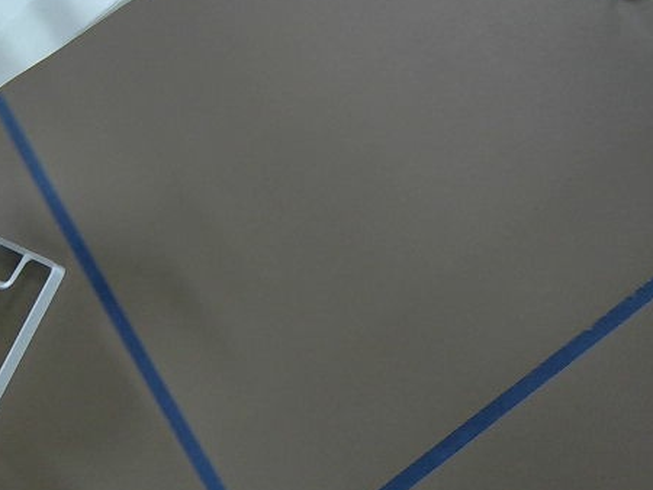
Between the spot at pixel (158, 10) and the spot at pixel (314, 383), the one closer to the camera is the spot at pixel (314, 383).
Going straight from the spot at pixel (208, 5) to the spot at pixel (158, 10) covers 1.5 in.
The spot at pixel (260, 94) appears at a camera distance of 18.5 in.
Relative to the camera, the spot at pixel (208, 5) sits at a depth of 19.5 in.
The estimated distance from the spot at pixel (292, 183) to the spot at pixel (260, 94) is 2.8 in.
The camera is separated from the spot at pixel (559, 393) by 15.4 in.
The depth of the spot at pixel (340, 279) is 16.8 in.
